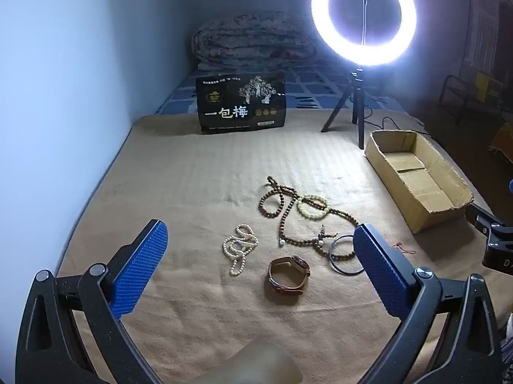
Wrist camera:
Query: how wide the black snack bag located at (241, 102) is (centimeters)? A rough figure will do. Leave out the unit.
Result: 16
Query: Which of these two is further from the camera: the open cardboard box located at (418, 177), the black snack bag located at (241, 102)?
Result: black snack bag
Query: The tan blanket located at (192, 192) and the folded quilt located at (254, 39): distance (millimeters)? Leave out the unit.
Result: 1010
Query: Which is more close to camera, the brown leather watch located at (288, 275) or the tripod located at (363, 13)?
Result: brown leather watch
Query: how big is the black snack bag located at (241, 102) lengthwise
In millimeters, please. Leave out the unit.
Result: 240
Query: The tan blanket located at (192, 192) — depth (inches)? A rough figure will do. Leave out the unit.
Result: 17
